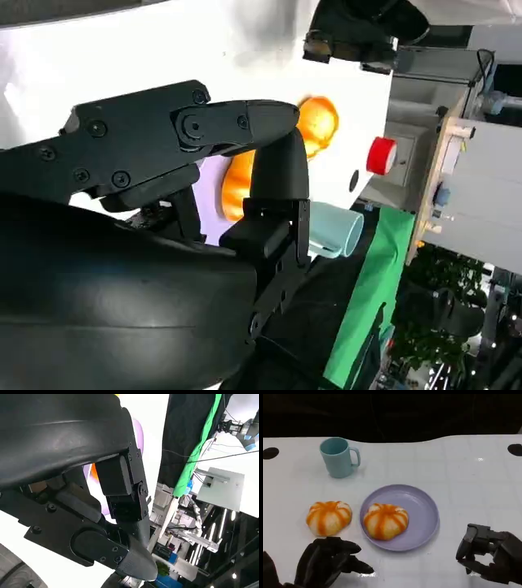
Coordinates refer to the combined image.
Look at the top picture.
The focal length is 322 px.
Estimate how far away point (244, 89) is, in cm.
33.6
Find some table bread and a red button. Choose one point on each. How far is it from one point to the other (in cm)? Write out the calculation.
Table bread: at (317, 122), depth ≈ 43.0 cm
Red button: at (381, 155), depth ≈ 79.4 cm
Offset across the image ≈ 22.3 cm
Depth offset = 79.4 - 43.0 = 36.4 cm
Total distance = √(offset across the image² + depth offset²) = √(22.3² + 36.4²) = 42.7 cm
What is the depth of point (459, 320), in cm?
195.4
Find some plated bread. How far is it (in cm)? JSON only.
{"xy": [237, 188], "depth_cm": 33.0}
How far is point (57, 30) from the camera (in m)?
0.183
